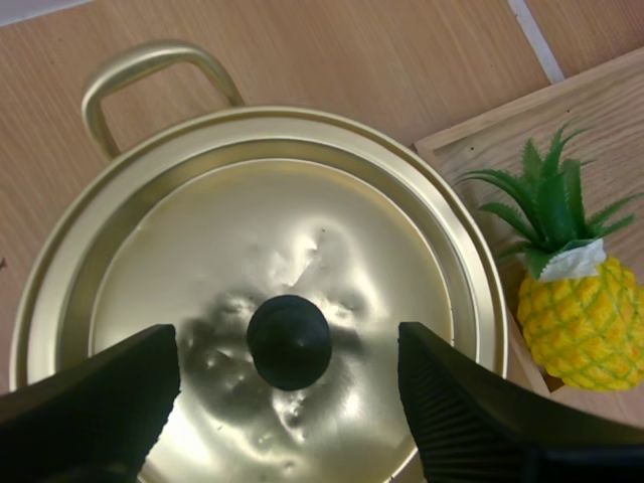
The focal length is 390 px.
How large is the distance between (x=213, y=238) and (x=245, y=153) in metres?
0.034

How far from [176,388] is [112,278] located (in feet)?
0.158

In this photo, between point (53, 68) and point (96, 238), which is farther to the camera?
point (53, 68)

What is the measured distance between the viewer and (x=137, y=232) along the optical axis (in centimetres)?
13.8

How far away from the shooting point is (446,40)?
0.248 m

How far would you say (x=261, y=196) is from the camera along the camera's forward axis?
0.145 meters

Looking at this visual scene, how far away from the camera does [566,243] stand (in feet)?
0.594

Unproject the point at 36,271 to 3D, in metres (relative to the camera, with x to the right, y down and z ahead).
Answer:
(-0.094, 0.010, 0.125)

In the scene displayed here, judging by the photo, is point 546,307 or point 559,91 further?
point 559,91

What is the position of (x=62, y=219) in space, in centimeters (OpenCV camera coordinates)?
(-8.8, -0.7, 12.8)

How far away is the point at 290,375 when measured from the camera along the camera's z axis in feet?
0.406

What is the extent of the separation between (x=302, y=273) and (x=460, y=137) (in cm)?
13.0

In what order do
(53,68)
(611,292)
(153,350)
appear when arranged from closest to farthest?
(153,350), (611,292), (53,68)

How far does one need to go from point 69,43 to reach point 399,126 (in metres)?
0.187

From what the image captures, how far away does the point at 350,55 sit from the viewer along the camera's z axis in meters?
0.235

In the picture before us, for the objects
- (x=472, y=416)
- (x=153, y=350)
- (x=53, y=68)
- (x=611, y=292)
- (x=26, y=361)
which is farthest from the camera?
(x=53, y=68)

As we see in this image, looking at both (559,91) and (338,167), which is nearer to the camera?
(338,167)

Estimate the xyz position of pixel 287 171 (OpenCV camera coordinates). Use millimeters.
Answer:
(-16, -26, 149)

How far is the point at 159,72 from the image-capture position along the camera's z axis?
0.213m

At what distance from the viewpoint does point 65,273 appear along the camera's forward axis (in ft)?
0.419

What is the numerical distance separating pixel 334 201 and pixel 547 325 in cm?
12.1

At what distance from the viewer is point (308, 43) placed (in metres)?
0.231

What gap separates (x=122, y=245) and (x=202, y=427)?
0.224 ft
